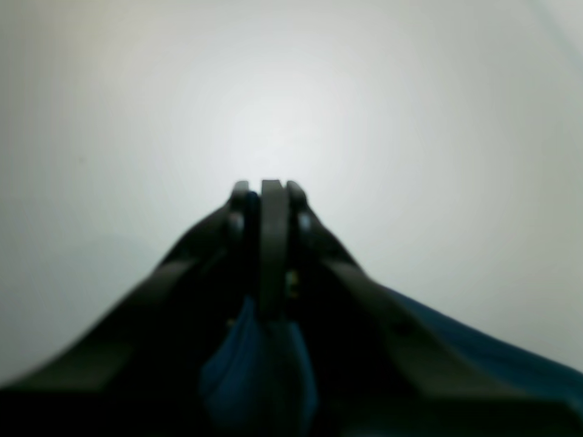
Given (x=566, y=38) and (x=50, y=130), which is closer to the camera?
(x=50, y=130)

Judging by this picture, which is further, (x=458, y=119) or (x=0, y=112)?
(x=458, y=119)

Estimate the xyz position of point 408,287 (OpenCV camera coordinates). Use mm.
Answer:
(65, 39, 192)

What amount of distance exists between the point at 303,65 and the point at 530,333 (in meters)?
0.206

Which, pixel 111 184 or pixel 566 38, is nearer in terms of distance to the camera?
pixel 111 184

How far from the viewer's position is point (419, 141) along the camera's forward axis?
0.207 metres

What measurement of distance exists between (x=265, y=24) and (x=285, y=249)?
0.159 metres

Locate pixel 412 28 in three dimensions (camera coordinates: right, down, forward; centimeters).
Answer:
(7.6, -12.0, 21.7)

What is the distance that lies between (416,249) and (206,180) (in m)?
0.125

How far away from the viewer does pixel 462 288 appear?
7.84 inches

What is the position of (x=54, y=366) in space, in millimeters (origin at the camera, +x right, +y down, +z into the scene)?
(-38, 24, 49)

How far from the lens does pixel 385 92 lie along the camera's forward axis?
8.13 inches

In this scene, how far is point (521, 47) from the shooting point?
0.233 m

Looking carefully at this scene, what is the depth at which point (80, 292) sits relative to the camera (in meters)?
0.155

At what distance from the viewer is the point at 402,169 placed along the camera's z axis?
0.202 metres

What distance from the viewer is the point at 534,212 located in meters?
0.217

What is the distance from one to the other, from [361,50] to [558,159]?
0.476 feet

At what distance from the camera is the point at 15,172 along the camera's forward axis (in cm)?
15.6

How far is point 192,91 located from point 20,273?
0.426ft

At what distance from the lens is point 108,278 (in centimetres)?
15.9

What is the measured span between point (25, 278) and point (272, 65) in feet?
0.574
